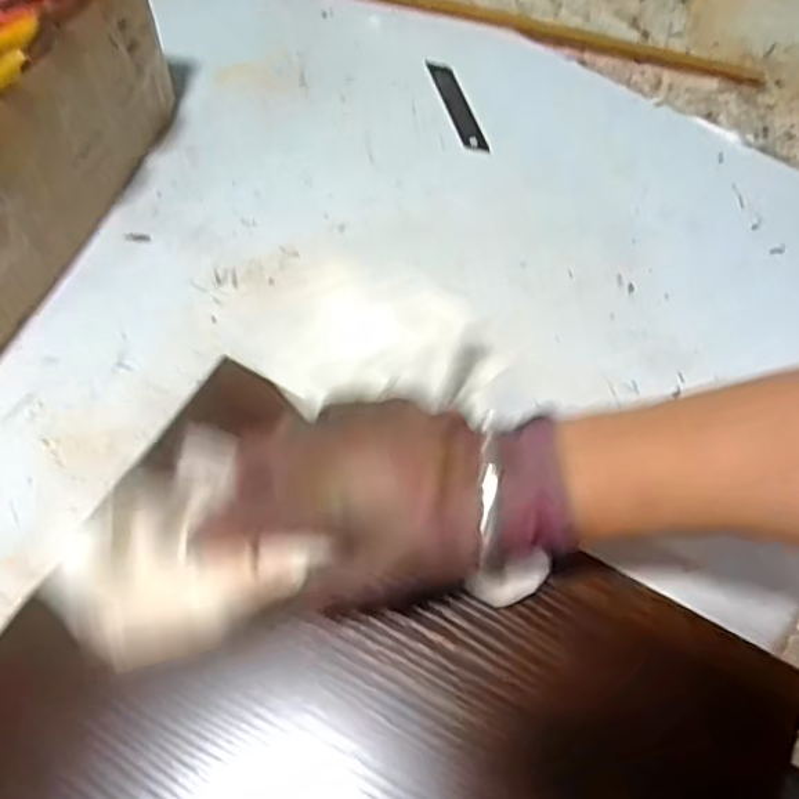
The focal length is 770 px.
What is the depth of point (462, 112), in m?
0.56
